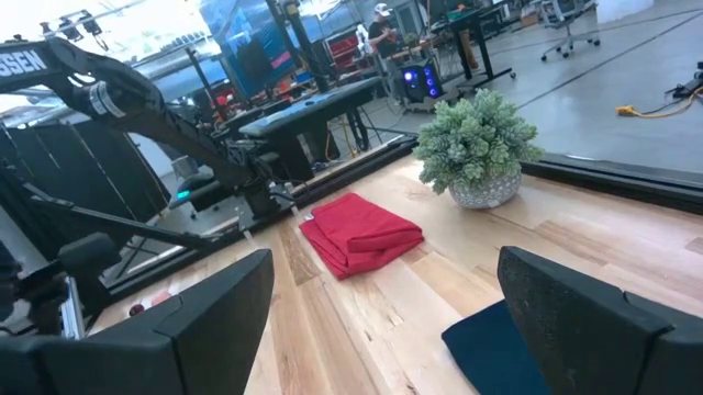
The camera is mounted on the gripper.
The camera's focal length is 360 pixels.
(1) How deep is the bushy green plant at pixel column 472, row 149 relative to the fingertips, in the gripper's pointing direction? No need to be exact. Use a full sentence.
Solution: The gripper's remaining advance to be level with the bushy green plant at pixel column 472, row 149 is 30 cm.
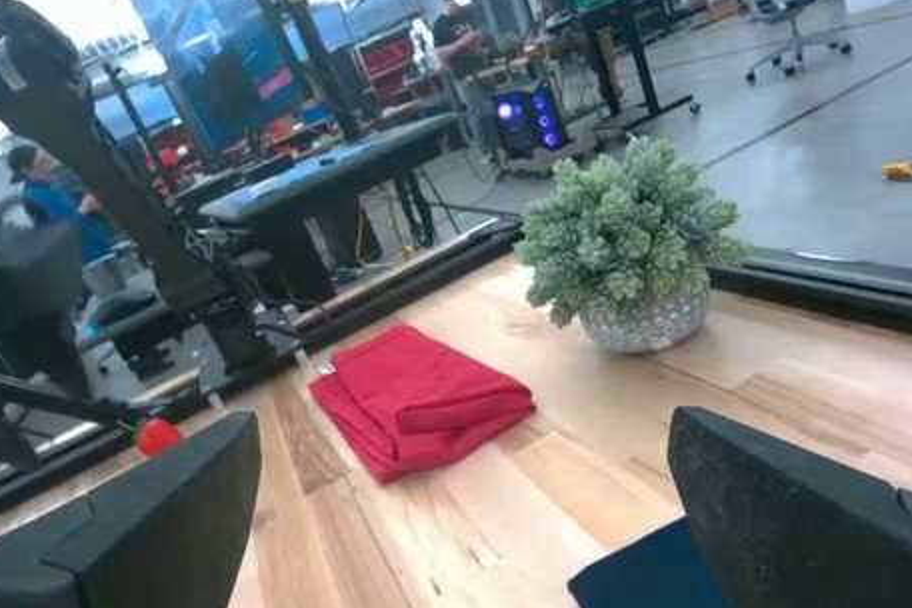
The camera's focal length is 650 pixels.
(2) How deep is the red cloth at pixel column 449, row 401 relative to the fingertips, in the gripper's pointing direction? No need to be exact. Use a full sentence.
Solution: The gripper's remaining advance to be level with the red cloth at pixel column 449, row 401 is 32 cm.
